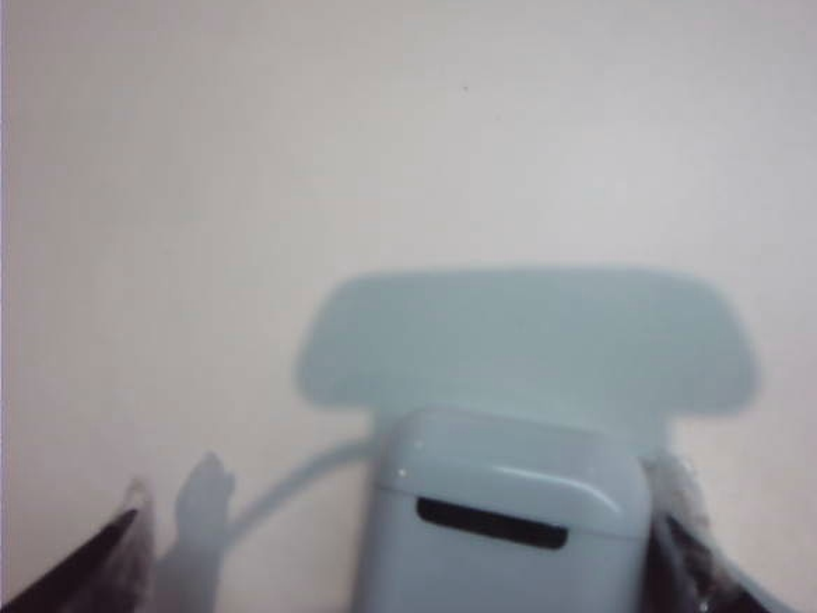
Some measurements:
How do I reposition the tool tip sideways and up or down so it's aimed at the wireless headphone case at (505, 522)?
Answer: 1.6cm right / 0.4cm up
